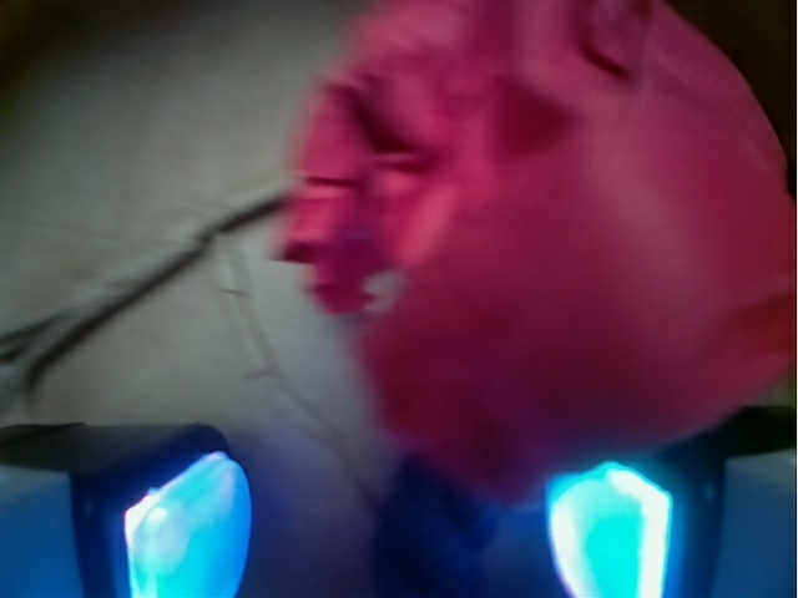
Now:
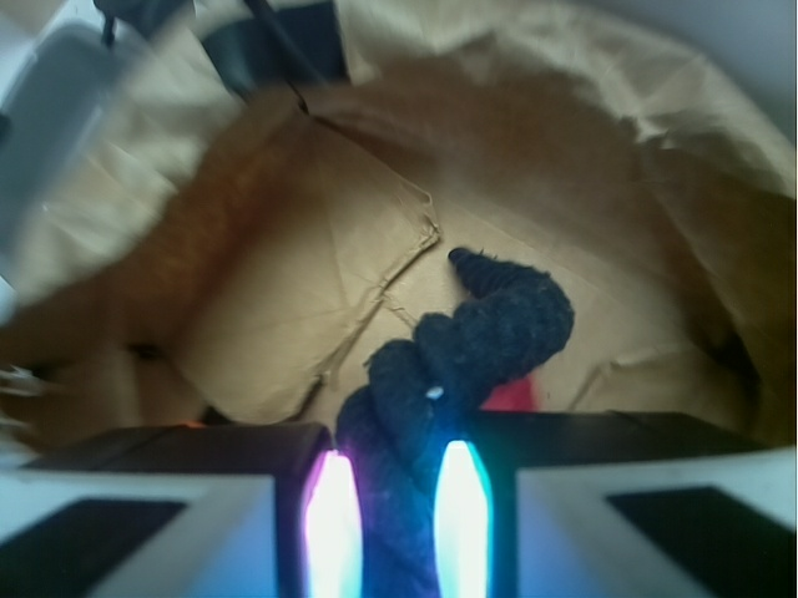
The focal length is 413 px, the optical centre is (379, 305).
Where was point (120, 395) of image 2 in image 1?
out of view
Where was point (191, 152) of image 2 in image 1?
out of view
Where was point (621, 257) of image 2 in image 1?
out of view
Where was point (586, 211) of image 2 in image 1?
out of view
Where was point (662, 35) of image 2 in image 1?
out of view
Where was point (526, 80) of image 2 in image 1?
out of view
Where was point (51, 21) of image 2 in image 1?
out of view
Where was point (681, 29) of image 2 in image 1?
out of view
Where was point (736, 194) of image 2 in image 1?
out of view
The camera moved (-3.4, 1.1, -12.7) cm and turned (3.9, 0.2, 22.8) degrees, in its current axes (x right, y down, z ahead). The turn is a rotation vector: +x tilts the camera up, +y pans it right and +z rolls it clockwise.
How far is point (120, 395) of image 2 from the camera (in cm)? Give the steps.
Same point in image 1: out of view, so can't triangulate
Depth ≈ 14.6 cm
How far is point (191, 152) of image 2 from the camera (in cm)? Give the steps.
Same point in image 1: out of view, so can't triangulate
Depth ≈ 12.1 cm
